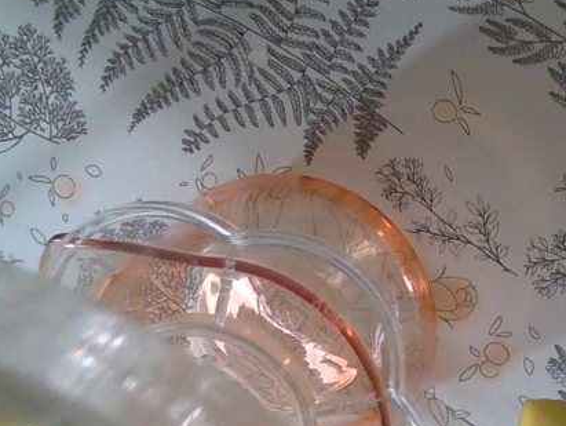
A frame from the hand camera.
> please estimate depth for the point at (215, 294)
(Unit: cm)
19.6
> How long would a straight line from the point at (314, 273) to the point at (419, 332) be? (Unit: cm)
4.3
> How far off is the point at (198, 258) from whoever took this picture? (Unit: cm)
19.8
> What's the distance from my viewpoint to the point at (187, 51)? (Unit: cm)
19.8
> I want to know how far the point at (225, 361) is from the camera. (Unit: cm)
19.8
